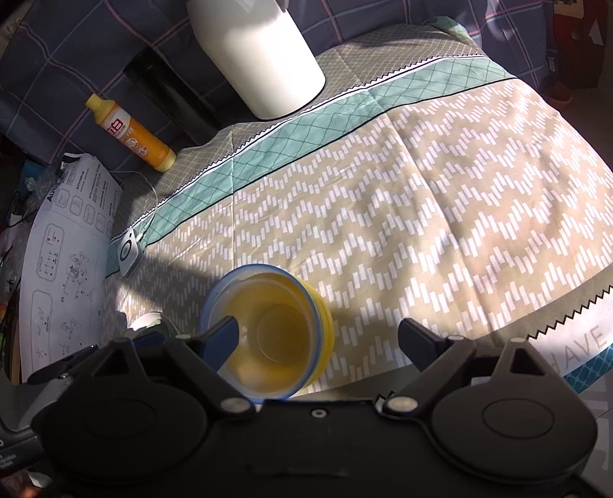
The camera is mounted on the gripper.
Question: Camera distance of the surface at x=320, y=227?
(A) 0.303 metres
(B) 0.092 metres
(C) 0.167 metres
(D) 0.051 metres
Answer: (A)

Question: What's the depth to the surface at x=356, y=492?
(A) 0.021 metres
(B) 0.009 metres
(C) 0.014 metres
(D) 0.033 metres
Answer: (D)

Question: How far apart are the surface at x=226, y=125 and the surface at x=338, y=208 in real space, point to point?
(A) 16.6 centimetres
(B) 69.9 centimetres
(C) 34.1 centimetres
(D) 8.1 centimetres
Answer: (C)

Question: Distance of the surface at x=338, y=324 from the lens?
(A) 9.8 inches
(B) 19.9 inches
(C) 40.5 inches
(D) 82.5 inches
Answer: (A)

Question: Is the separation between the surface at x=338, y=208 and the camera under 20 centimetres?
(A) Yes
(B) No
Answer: (B)

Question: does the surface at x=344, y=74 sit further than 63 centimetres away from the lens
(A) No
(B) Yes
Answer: (A)

